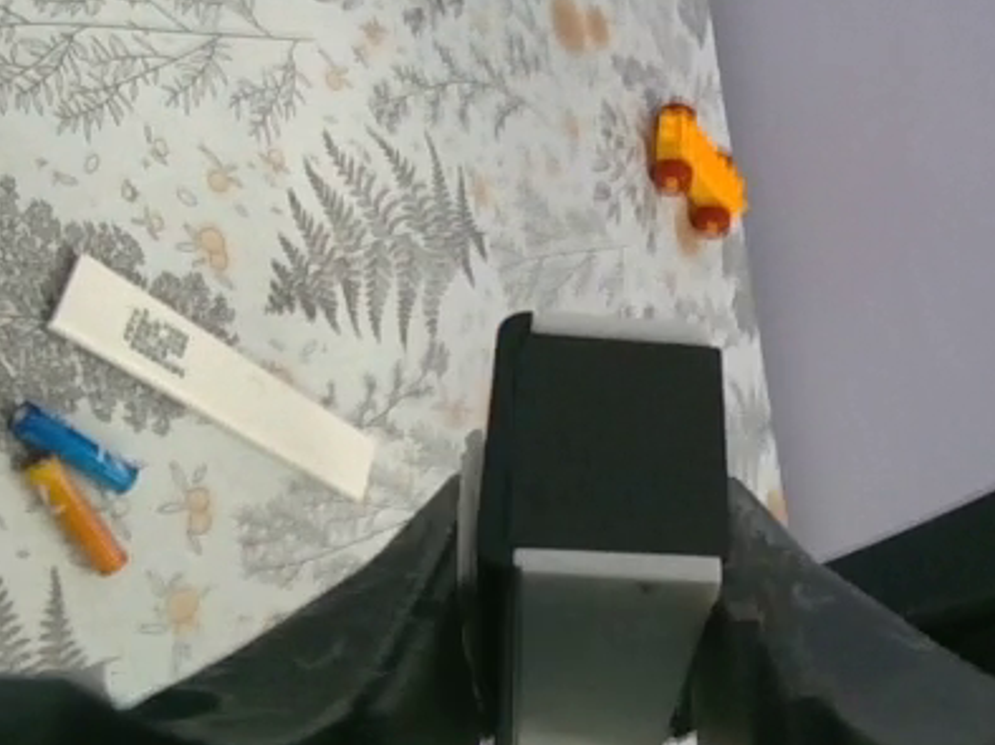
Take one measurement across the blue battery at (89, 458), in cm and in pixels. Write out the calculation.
True span ≈ 4.2 cm
Edge pixels: (13, 415), (134, 483)
Apparent span = sqrt((134 - 13)^2 + (483 - 415)^2) = 139 px
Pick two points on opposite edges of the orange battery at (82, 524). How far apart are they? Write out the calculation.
True span ≈ 4.2 cm
Edge pixels: (37, 461), (115, 570)
Apparent span = sqrt((115 - 37)^2 + (570 - 461)^2) = 134 px
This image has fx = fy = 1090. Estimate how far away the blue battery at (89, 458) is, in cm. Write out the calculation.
Depth = focal length * true span / apparent span = 1090 * 4.2 / 139 = 32.9 cm
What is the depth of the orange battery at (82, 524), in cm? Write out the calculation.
Depth = focal length * true span / apparent span = 1090 * 4.2 / 134 = 34.2 cm
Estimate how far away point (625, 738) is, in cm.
13.1
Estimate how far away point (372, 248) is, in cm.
48.2
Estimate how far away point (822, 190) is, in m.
0.881
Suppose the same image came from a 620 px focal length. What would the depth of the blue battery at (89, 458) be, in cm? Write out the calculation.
Depth = focal length * true span / apparent span = 620 * 4.2 / 139 = 18.7 cm
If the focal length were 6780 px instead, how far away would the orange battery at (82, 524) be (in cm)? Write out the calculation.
Depth = focal length * true span / apparent span = 6780 * 4.2 / 134 = 212.5 cm
